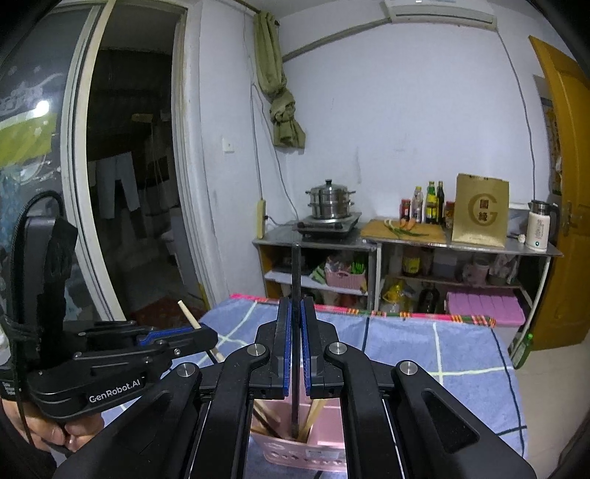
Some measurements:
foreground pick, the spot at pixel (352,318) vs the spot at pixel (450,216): the spot at pixel (352,318)
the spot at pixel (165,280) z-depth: 2447mm
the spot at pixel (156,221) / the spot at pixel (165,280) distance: 959mm
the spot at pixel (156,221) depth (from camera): 2819mm
